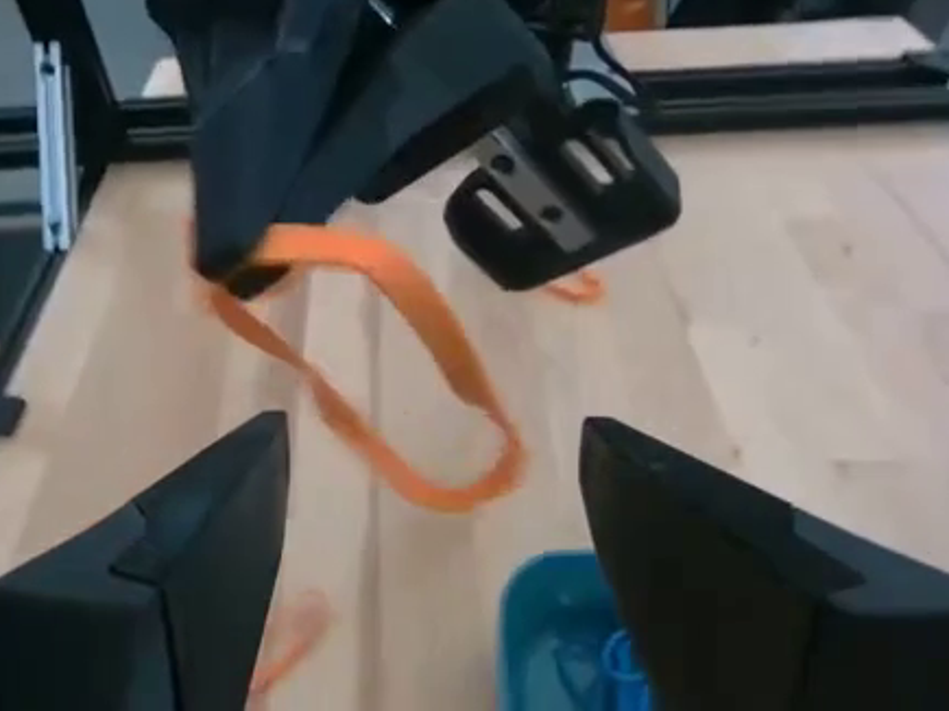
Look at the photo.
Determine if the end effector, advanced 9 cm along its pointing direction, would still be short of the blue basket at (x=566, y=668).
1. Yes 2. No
1. Yes
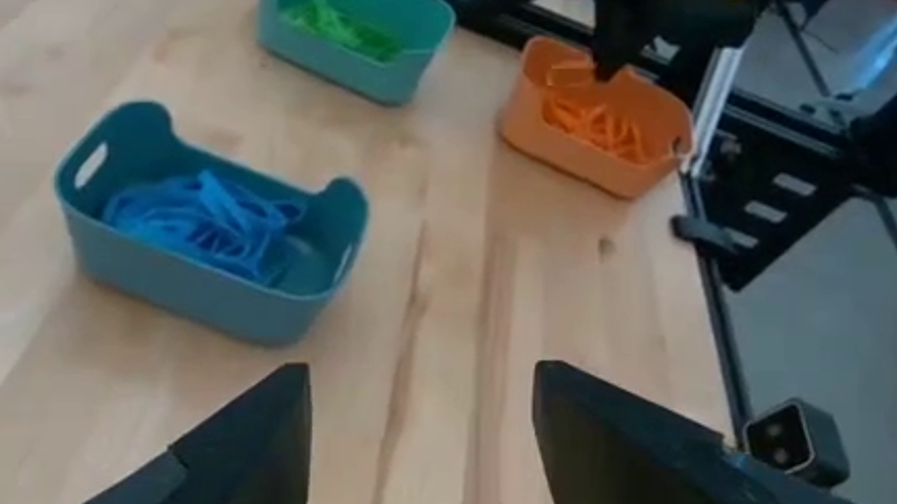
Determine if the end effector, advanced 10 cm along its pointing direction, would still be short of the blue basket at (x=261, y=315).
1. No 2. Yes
2. Yes
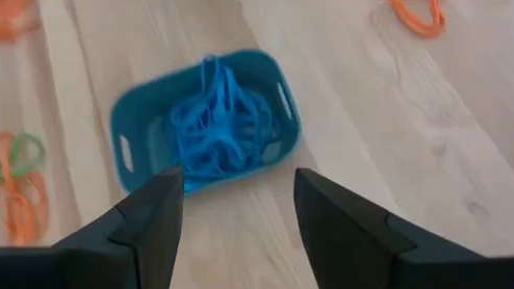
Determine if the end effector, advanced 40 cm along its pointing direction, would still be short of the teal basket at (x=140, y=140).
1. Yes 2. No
2. No
